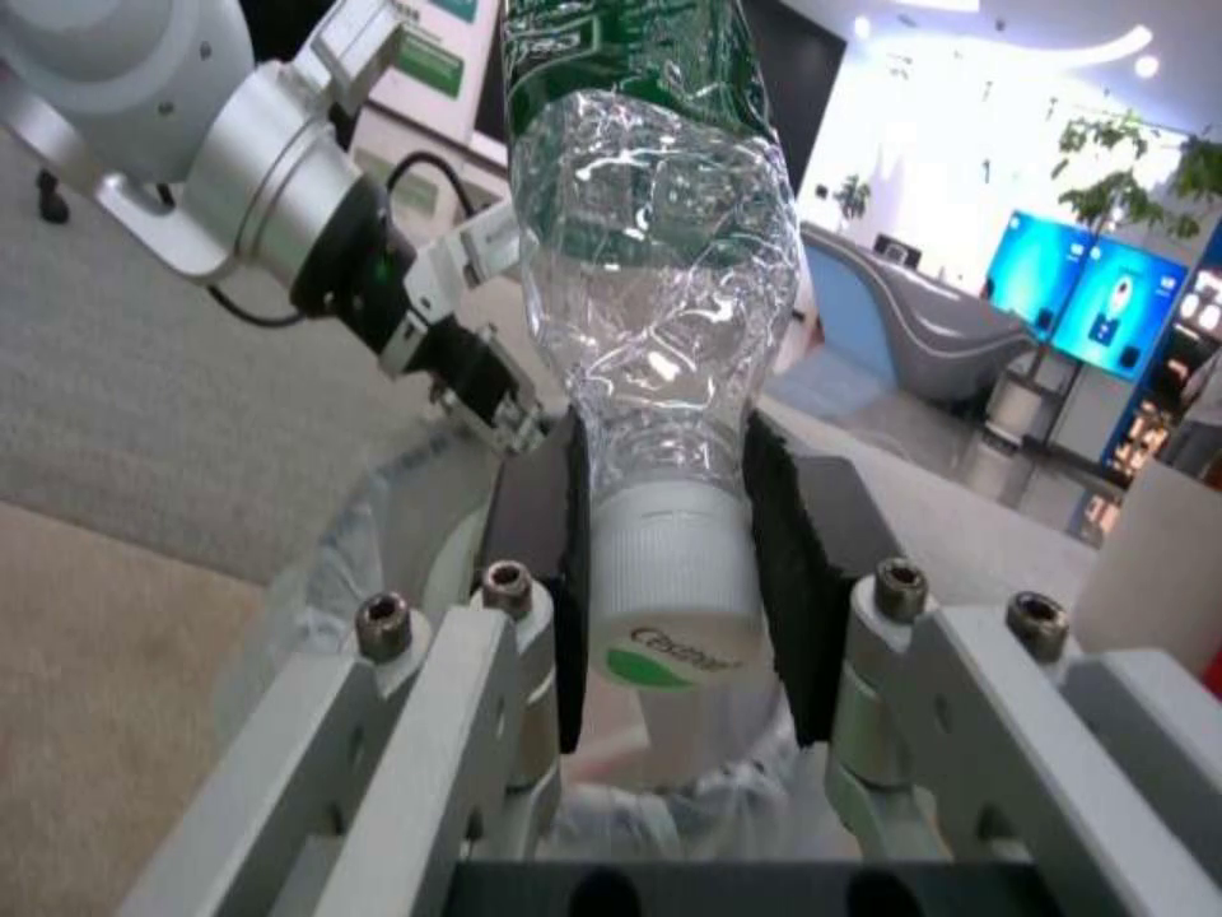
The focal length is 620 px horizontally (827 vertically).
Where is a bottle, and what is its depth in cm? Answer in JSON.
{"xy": [647, 163], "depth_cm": 12.9}
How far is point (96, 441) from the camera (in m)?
0.936
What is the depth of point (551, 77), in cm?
13.5
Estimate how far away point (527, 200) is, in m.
0.134
